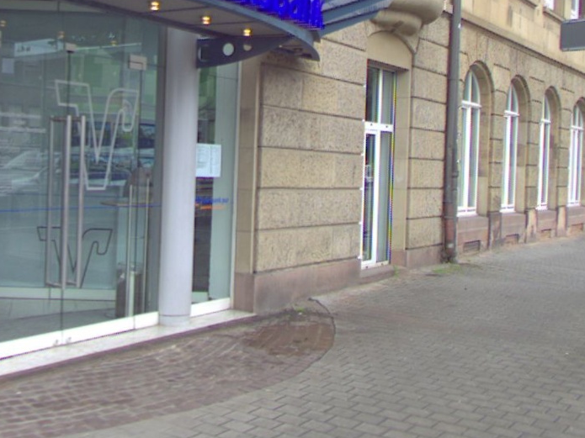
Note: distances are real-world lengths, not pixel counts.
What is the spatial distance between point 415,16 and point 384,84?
1044 mm

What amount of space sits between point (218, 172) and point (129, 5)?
240cm

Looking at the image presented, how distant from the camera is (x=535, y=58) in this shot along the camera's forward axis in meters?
16.3

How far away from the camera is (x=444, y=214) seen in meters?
12.5

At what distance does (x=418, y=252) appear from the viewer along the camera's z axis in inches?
463

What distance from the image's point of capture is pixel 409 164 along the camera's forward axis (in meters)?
11.5

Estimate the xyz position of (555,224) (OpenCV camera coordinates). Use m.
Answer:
(5.01, 0.06, 18.17)

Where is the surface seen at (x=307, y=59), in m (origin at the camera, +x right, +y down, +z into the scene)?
(0.14, -1.56, 8.68)

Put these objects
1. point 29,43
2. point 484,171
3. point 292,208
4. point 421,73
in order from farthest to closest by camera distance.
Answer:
1. point 484,171
2. point 421,73
3. point 292,208
4. point 29,43

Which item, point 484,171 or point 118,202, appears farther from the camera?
point 484,171

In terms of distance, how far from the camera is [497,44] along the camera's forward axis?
46.9 ft

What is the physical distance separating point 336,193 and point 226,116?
1759 millimetres

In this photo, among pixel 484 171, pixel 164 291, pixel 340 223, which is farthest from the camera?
pixel 484 171

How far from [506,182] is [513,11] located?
276 cm

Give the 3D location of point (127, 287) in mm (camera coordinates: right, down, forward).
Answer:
(-1439, 595, 7304)

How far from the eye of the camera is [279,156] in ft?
27.2

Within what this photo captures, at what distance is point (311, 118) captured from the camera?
8821mm

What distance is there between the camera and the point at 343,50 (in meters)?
9.37

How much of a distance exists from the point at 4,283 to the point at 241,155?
2.63m

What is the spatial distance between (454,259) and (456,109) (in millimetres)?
2819

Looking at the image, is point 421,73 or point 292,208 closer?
point 292,208

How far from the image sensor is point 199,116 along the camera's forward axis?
8.46 metres

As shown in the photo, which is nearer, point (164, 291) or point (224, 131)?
point (164, 291)
